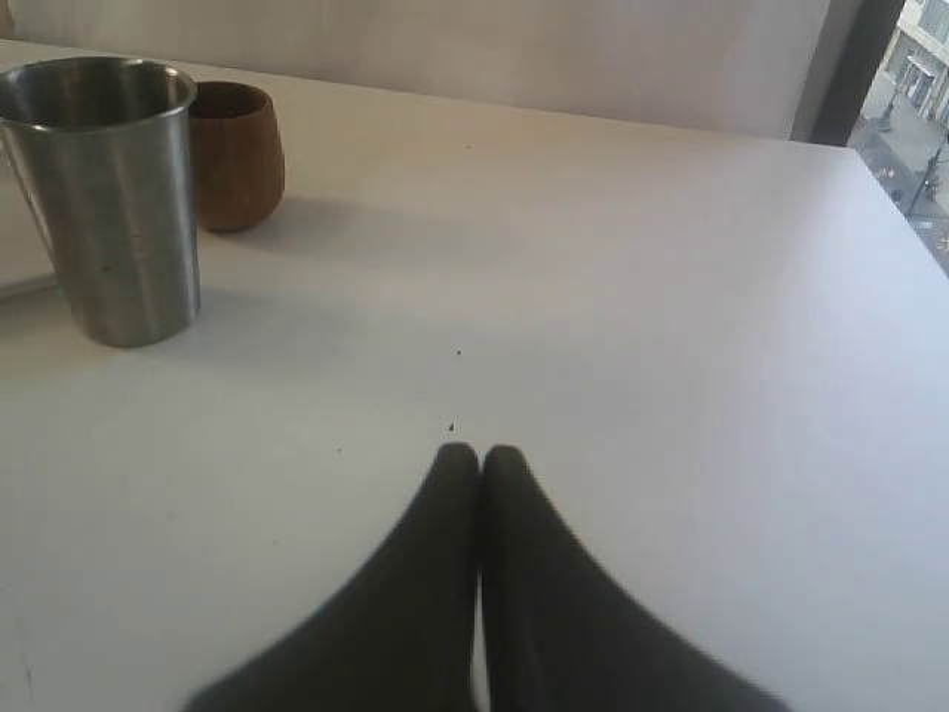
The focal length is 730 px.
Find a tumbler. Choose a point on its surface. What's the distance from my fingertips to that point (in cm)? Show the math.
Where the fingertips would meet: pixel (482, 531), depth ≈ 12.0 cm
Tumbler: pixel (107, 193), depth ≈ 30.6 cm
Ahead = object depth − fingertip depth = 30.6 − 12.0 = 18.6 cm
Right of the fingertips ≈ -15.3 cm
Down from the fingertips ≈ -8.9 cm
Total distance = √(ahead² + right² + down²) = √(18.6² + (-15.3)² + (-8.9)²) = 25.7 cm
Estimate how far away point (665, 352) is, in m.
0.399
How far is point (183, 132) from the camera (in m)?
0.322
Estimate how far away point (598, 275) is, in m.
0.460
